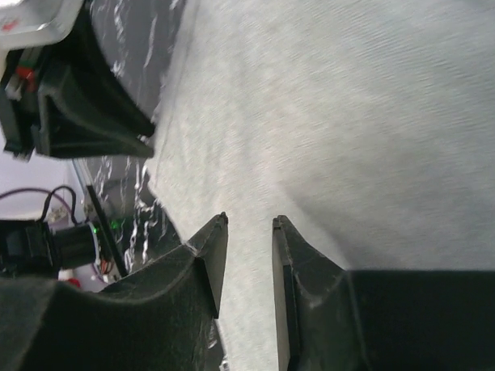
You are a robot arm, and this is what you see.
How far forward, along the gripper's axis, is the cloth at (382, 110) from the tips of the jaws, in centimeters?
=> 2.5
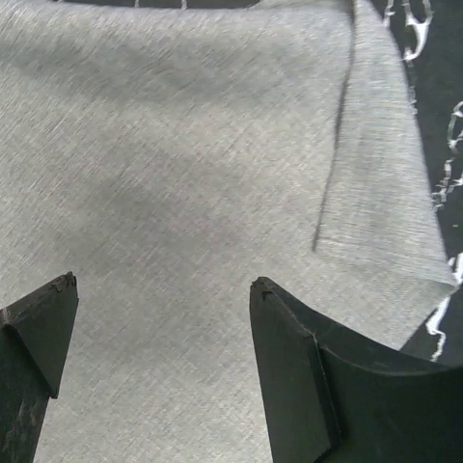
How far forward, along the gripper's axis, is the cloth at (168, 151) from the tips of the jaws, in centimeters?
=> 9.2
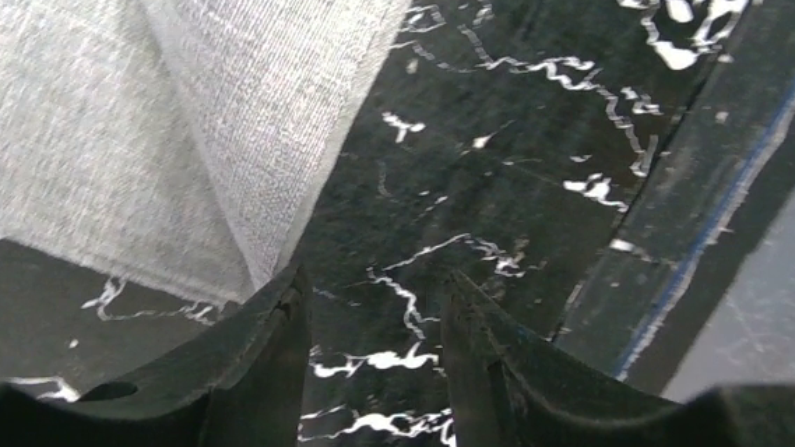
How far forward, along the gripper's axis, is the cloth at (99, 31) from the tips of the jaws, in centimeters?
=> 4.4
